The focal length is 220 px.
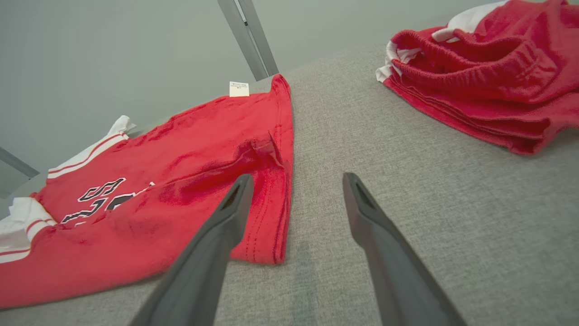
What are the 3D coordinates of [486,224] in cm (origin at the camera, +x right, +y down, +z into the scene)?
(10.9, 3.5, 12.0)

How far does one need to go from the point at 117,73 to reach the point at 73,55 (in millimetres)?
111

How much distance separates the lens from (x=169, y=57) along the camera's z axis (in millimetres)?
600

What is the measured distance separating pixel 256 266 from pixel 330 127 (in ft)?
0.44

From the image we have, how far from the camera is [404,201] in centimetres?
14.3

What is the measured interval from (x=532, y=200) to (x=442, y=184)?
4.5 centimetres

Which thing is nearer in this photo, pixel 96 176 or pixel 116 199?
pixel 116 199

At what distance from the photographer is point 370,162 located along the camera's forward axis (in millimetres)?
170

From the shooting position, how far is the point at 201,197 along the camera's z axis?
0.18 meters

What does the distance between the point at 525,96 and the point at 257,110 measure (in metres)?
0.23

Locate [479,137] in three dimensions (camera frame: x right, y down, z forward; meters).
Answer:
(0.134, -0.016, 0.153)

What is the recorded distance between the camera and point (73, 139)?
0.75 metres

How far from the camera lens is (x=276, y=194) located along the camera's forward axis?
164 mm

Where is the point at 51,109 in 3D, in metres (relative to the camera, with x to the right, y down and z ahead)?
(-0.756, -0.163, 0.672)

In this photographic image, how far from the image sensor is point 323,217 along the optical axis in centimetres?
15.3

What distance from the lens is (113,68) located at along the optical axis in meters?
0.61

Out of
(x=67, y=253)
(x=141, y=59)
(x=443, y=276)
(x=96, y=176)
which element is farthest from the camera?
(x=141, y=59)

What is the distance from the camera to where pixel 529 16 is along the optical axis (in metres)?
0.17

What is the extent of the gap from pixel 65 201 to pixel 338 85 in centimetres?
38.0

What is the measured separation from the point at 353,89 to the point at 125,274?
0.27m

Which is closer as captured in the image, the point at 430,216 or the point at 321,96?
the point at 430,216

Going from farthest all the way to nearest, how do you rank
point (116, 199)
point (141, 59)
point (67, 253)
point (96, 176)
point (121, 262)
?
1. point (141, 59)
2. point (96, 176)
3. point (116, 199)
4. point (67, 253)
5. point (121, 262)

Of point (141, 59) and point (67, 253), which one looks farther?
point (141, 59)
